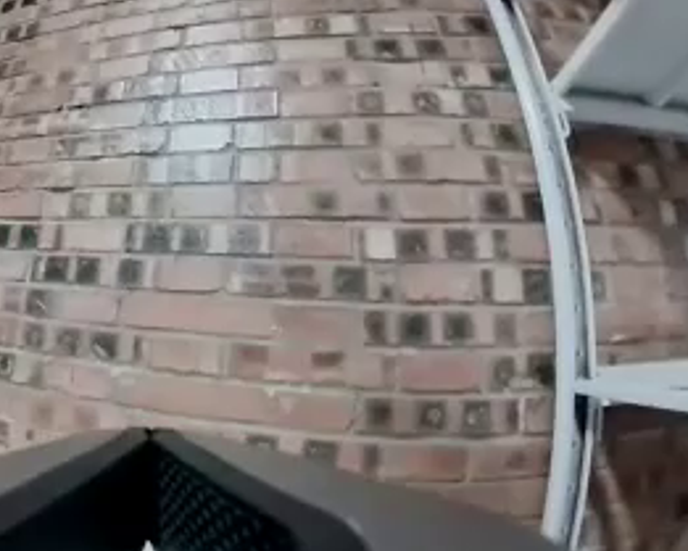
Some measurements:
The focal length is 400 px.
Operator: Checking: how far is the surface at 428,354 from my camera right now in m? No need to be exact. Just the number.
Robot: 0.62
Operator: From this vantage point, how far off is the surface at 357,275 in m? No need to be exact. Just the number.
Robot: 0.63
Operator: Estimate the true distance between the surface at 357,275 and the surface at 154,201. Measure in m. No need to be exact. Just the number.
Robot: 0.35
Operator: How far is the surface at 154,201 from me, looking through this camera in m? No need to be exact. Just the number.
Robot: 0.60
